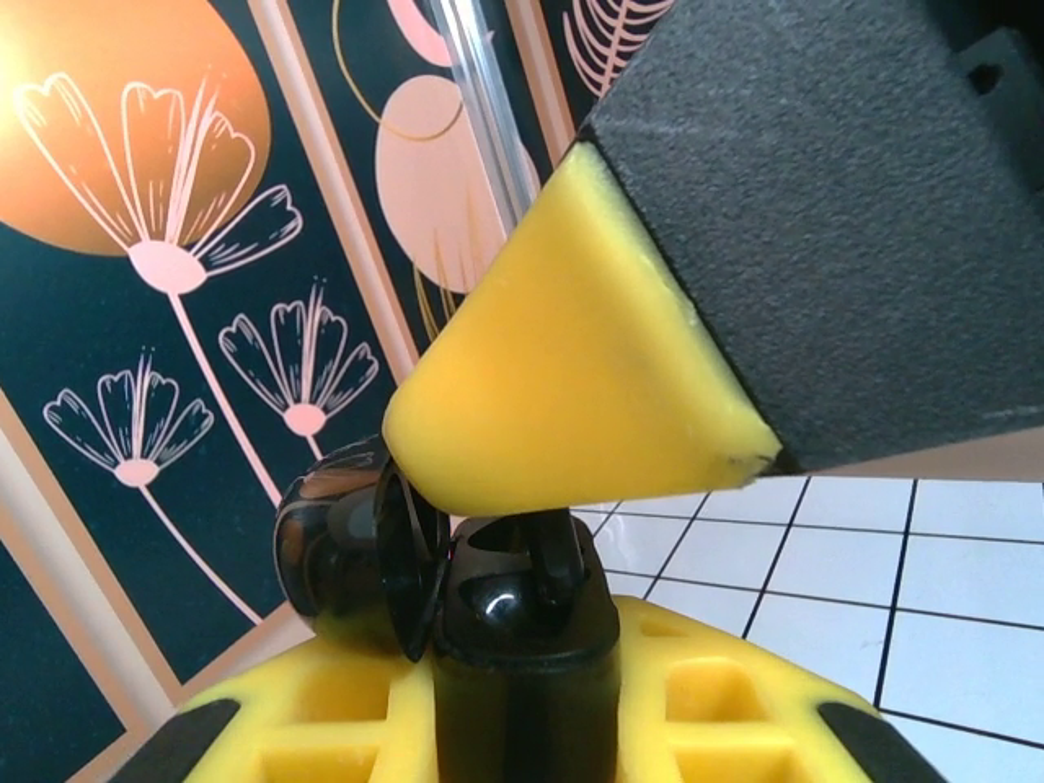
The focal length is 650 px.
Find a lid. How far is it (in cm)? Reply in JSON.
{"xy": [361, 542], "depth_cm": 6.6}
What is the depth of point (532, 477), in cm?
6.8
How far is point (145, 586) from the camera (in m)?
0.479
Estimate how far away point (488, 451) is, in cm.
6.9
